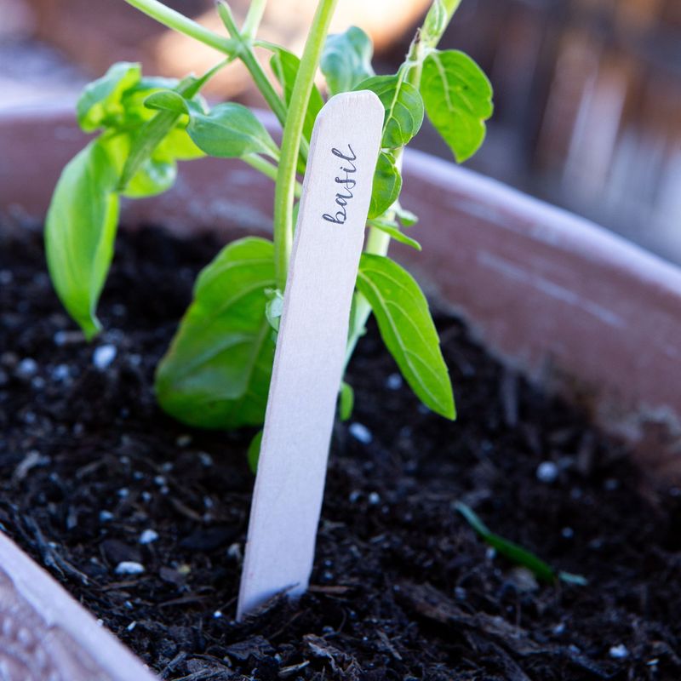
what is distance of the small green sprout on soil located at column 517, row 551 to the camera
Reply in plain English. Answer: Roughly 40.5 centimetres from the viewpoint.
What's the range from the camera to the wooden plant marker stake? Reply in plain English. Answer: 32.4 centimetres.
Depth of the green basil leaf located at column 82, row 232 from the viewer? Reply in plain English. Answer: 38.6 centimetres.
